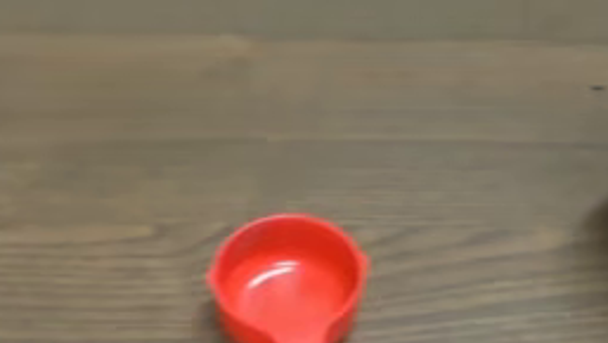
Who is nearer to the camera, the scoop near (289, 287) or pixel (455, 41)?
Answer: scoop near (289, 287)
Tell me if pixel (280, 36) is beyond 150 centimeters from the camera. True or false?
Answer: False
